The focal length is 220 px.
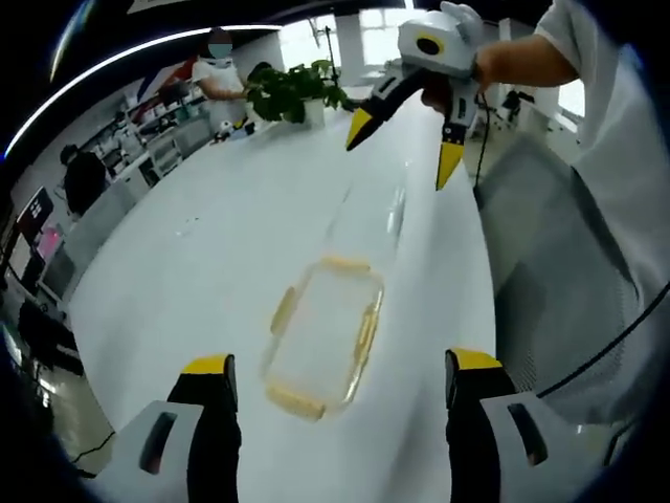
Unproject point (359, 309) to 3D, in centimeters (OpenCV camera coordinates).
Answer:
(2.3, 6.9, 26.2)

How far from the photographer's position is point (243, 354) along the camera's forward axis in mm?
233

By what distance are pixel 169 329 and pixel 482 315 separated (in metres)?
0.45

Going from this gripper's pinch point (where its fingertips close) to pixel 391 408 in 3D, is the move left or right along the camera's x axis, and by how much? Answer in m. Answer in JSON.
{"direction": "right", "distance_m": 0.054}

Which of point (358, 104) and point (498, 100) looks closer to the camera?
point (358, 104)

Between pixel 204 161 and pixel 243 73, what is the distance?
3.419 ft

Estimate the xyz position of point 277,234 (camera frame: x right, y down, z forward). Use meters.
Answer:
(-0.107, -0.031, 0.367)

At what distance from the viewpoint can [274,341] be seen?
0.24 metres

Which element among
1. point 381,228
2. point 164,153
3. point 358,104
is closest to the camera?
point 381,228

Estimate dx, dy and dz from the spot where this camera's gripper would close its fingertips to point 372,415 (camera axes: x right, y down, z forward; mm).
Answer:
(34, 113, 54)

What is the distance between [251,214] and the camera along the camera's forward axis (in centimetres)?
41.7

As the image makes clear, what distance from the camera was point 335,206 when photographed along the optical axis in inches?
15.67

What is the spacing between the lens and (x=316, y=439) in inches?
6.48

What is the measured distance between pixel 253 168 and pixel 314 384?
57.4 cm

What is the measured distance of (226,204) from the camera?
1.511ft

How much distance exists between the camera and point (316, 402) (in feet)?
0.63

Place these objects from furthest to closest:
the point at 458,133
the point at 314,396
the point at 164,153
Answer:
the point at 164,153, the point at 314,396, the point at 458,133

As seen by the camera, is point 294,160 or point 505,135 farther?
point 505,135

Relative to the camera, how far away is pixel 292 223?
1.248 ft

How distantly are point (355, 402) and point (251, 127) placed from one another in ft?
3.52

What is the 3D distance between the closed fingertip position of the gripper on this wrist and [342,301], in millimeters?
147

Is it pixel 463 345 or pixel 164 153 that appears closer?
pixel 463 345

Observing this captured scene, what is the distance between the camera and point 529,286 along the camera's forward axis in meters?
0.21

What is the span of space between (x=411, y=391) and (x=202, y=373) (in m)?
0.20

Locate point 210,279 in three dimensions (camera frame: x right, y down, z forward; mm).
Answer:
(-212, 44, 318)

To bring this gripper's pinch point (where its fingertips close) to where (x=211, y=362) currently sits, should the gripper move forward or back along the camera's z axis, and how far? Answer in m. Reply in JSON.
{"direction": "back", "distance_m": 0.042}

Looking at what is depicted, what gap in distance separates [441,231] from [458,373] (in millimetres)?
288
